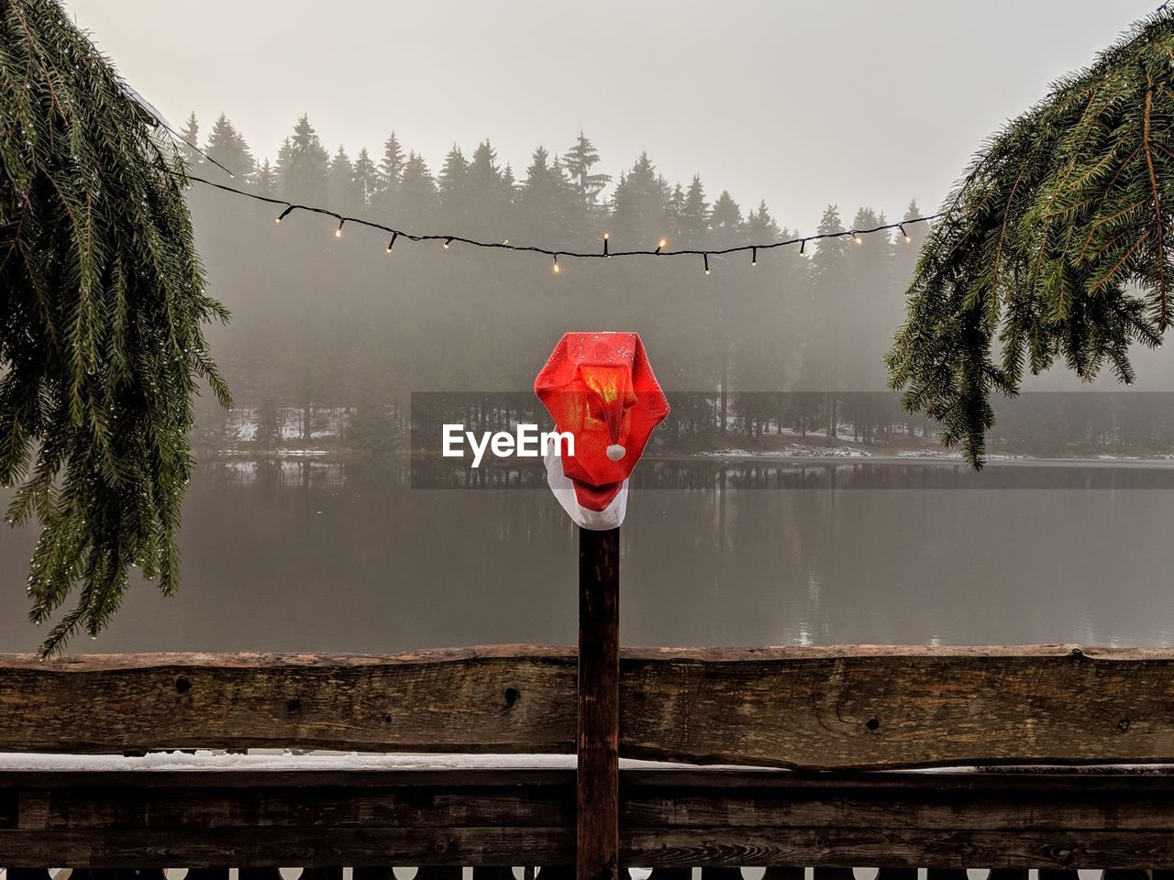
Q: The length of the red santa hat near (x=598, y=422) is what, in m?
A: about 0.380 meters
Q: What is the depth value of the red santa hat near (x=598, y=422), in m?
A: about 1.428 meters
